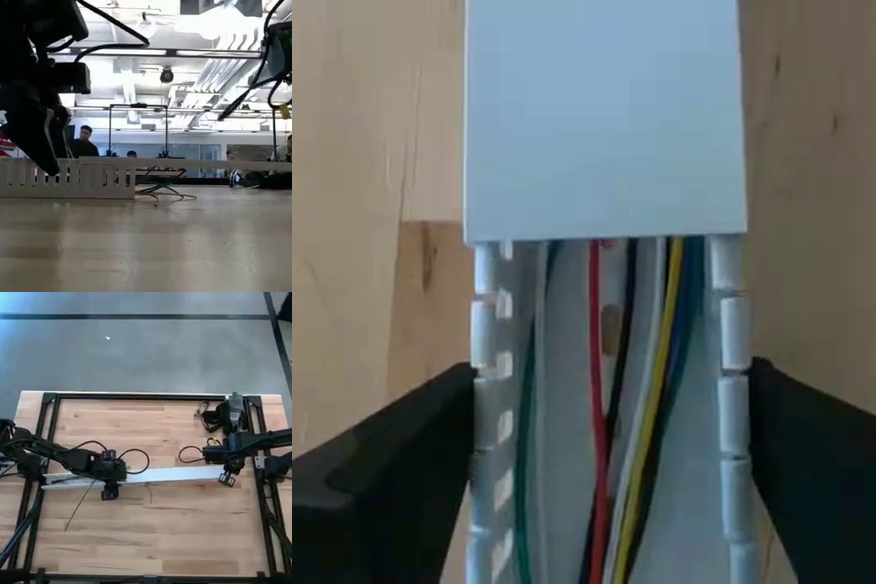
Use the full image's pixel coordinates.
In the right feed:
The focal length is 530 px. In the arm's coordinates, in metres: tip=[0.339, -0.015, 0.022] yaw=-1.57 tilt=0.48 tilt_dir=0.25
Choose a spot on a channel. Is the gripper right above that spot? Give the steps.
Channel: at (604, 404)
Spot straight below the gripper: (606, 385)
Error right in the picture ≈ -0.001 m
Error up in the picture ≈ -0.004 m
Picture right, in the arm's axes = (cos(yaw), sin(yaw)) = (cos(-1.57), sin(-1.57)) = (0.001, -1.000)
Picture up, in the arm's axes = (-sin(yaw), cos(yaw)) = (1.000, 0.001)
Move = error right · picture right + error up · picture up = -0.001 · (0.001, -1.000) + (-0.004) · (1.000, 0.001) = (-0.004, 0.001) m
Target = tip + move = (0.339, -0.015) + (-0.004, 0.001) = (0.335, -0.014) m
Distance to move = √((-0.004)² + 0.001²) = 0.004 m
Lined up (within 0.02 m)? 0.004 < 0.02, so yes
